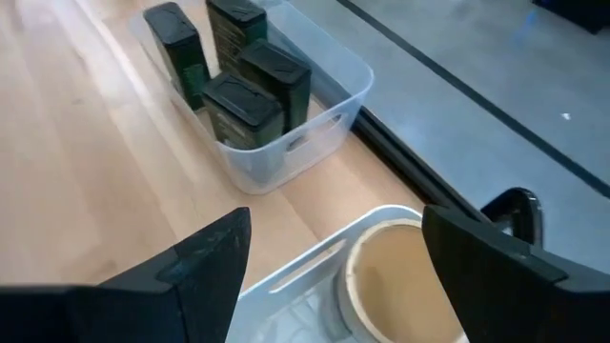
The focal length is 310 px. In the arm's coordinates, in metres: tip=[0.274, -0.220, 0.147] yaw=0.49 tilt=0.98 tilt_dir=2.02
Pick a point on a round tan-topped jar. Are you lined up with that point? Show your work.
Round tan-topped jar: at (405, 276)
Where the gripper would land if it went straight down: (306, 310)
Gap right in the picture ≈ 0.039 m
Gap up in the picture ≈ -0.006 m (measured in the arm's xy plane; from this camera angle, the point appears above the landing spot)
Picture right, in the arm's axes = (cos(yaw), sin(yaw)) = (cos(0.49), sin(0.49)) = (0.882, 0.471)
Picture up, in the arm's axes = (-sin(yaw), cos(yaw)) = (-0.471, 0.882)
Move = gap right · picture right + gap up · picture up = 0.039 · (0.882, 0.471) + (-0.006) · (-0.471, 0.882) = (0.037, 0.013) m
New position = tip + move = (0.274, -0.220) + (0.037, 0.013) = (0.311, -0.207) m
Length of the move = √(0.037² + 0.013²) = 0.039 m
Lined up (within 0.02 m)? 0.039 ≥ 0.02, so no
